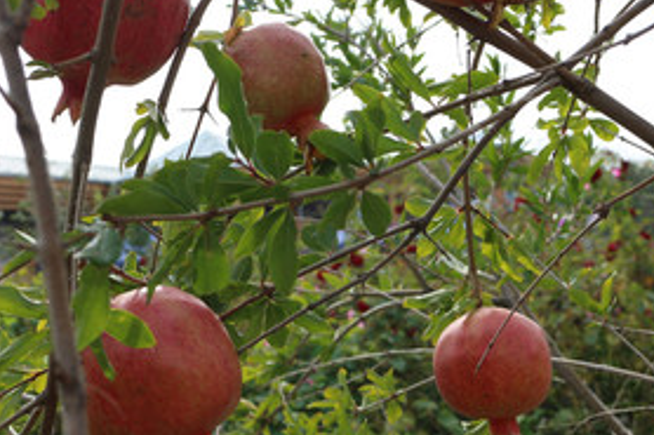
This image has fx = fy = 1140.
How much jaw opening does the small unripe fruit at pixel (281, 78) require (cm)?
5.2 centimetres
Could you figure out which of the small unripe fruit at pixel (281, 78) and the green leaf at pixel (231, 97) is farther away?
the small unripe fruit
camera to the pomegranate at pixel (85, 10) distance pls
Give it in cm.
59.0 centimetres
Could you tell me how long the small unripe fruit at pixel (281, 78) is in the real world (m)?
0.073 metres
